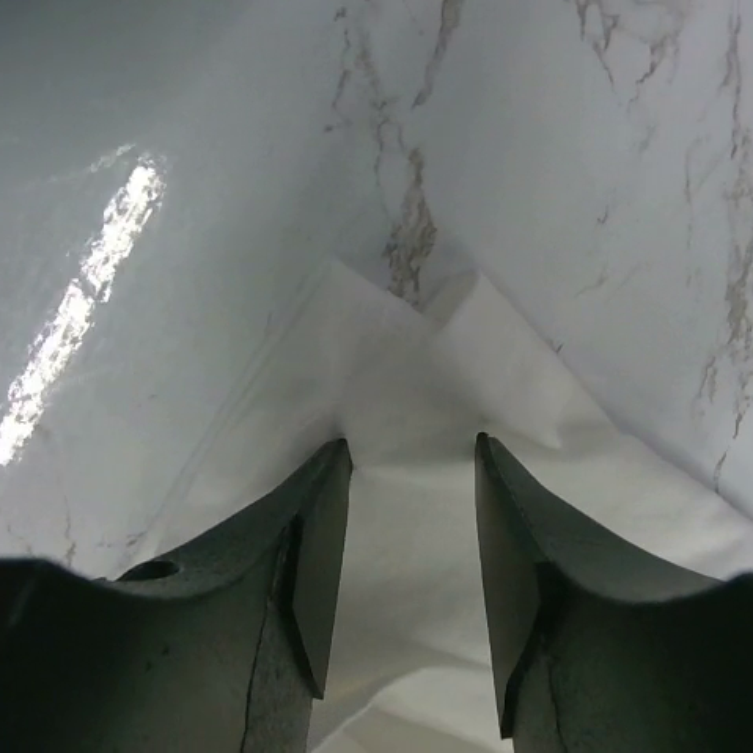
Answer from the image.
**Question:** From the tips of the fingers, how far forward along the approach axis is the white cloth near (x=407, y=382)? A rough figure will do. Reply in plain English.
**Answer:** I'd say 15 mm.

